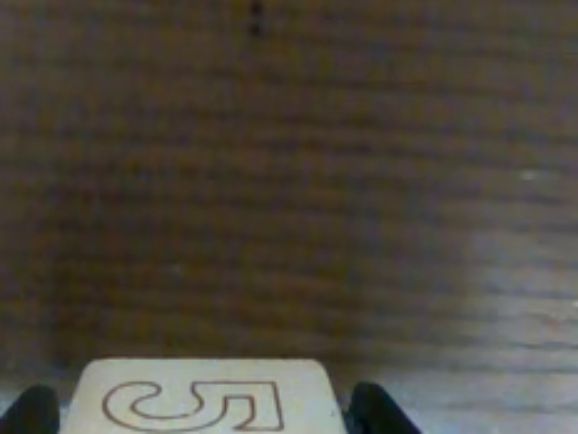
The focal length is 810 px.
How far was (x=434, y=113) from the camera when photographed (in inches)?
3.82

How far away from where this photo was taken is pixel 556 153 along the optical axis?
0.328ft

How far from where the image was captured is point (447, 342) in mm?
105

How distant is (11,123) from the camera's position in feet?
0.302

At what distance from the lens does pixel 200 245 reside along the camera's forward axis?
0.324 feet

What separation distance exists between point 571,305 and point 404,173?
2.7 centimetres

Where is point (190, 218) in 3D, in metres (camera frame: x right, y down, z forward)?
(-0.012, 0.000, 0.098)

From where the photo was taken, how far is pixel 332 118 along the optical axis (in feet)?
0.315

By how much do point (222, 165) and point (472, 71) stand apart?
31 mm

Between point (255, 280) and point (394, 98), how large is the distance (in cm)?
2.8

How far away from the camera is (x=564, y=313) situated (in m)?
0.106

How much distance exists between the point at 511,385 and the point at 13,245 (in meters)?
0.065

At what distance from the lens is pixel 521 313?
0.105 metres

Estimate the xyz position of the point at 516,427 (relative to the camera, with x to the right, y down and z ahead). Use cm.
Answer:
(2.8, 2.7, 11.0)

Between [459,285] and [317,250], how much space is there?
18 millimetres

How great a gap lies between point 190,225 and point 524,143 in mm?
41

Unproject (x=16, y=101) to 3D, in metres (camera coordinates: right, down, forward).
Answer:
(-0.032, -0.014, 0.091)

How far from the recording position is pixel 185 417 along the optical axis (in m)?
0.084
